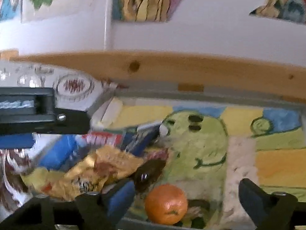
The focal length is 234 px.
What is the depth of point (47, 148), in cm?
28.2
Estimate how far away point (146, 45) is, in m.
0.47
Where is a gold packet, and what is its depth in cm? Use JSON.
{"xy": [96, 170], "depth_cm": 24.3}
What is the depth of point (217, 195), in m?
0.22
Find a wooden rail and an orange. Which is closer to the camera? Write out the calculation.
Wooden rail: at (184, 71), depth: about 40.6 cm
Orange: at (166, 204), depth: about 18.5 cm
Depths: 18.5 < 40.6
Closer to the camera: orange
